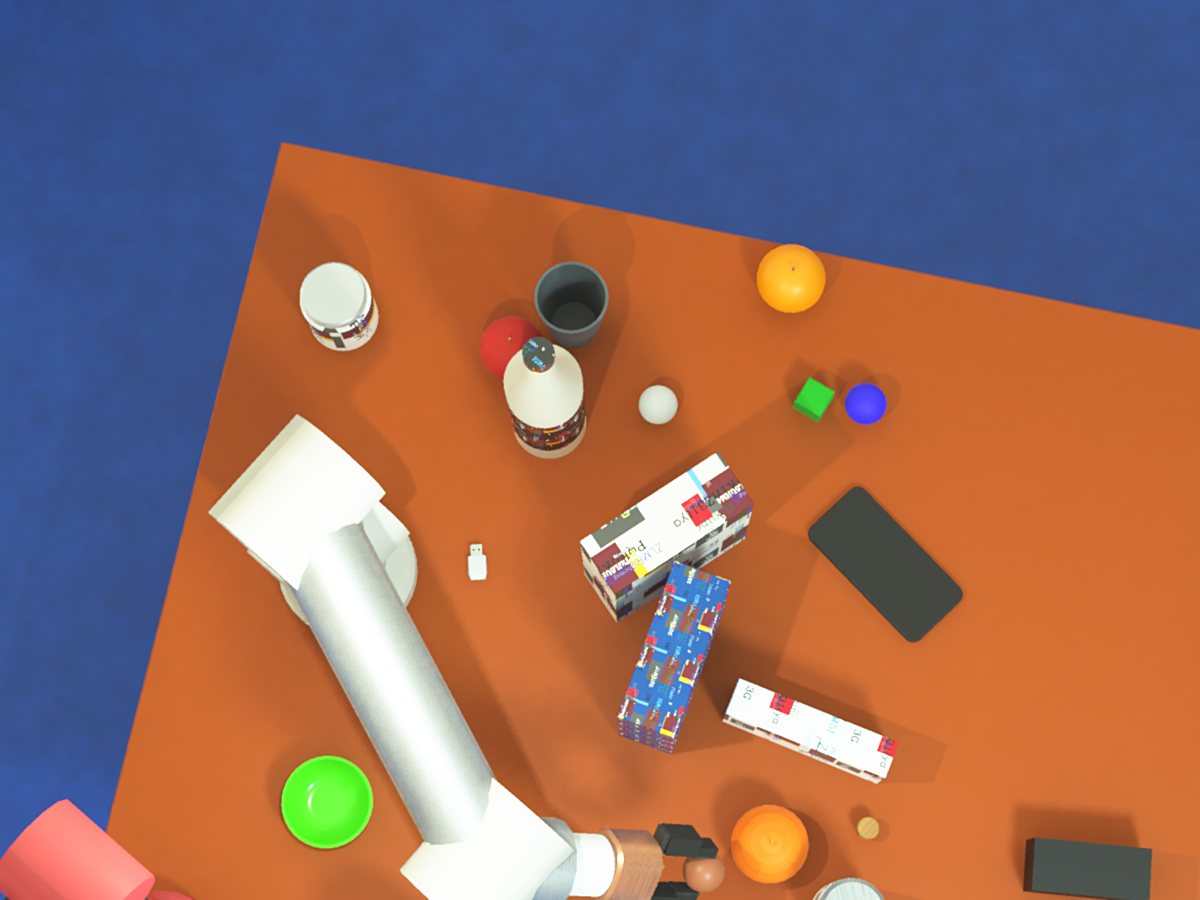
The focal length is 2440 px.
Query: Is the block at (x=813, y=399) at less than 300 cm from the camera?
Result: yes
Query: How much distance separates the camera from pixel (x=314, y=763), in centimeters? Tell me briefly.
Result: 244 cm or so.
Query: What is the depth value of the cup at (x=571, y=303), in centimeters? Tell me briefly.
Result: Looks like 255 cm.
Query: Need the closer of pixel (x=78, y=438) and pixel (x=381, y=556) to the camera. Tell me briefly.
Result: pixel (x=381, y=556)
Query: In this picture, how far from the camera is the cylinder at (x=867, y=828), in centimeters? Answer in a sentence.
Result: I'd say 242 cm.
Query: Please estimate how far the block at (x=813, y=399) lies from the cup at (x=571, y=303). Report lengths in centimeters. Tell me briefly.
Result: 27 cm or so.
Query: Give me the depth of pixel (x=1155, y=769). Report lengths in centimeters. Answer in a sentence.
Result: It's about 245 cm away.
